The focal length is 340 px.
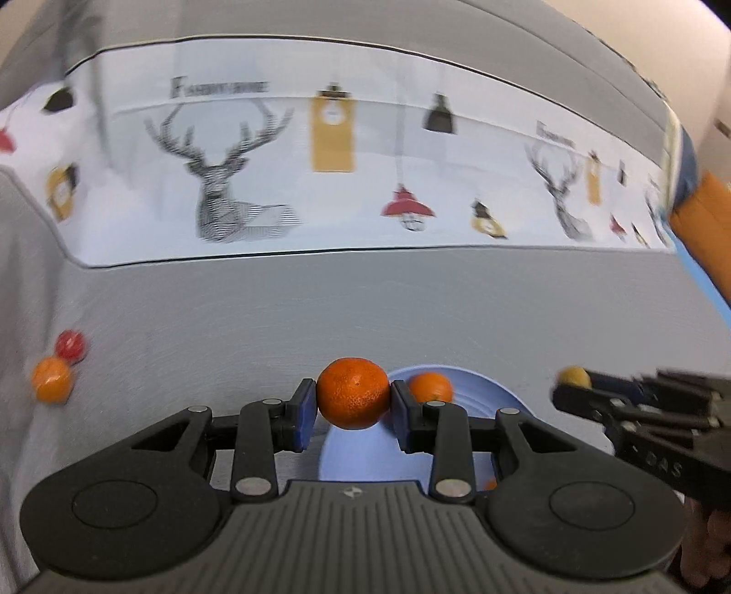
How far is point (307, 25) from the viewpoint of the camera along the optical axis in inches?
13.37

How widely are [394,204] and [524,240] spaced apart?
22.9cm

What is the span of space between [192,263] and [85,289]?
0.13 m

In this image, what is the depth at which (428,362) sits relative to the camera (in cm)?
30.8

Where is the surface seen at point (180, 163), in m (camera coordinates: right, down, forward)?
(-0.229, -0.183, 0.370)

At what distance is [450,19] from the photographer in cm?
37.9

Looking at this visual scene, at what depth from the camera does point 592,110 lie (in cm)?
53.9

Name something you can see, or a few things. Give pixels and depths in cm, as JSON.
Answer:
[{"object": "orange mandarin", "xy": [352, 392], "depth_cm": 14.0}, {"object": "blue plate", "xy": [494, 397], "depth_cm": 27.5}, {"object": "small red fruit", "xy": [71, 344], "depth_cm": 21.3}]

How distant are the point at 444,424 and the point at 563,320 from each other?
38.9cm

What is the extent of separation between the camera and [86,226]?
29.9cm

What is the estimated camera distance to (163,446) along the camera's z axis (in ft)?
0.24

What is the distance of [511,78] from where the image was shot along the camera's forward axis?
1.503ft

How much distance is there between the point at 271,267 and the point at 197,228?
4.39 inches

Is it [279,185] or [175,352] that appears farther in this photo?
[279,185]

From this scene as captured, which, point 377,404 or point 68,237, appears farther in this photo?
point 68,237

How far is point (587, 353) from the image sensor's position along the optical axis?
356mm

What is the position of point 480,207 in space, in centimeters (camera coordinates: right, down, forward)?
(19.9, -15.7, 50.6)

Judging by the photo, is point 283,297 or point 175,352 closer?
point 175,352
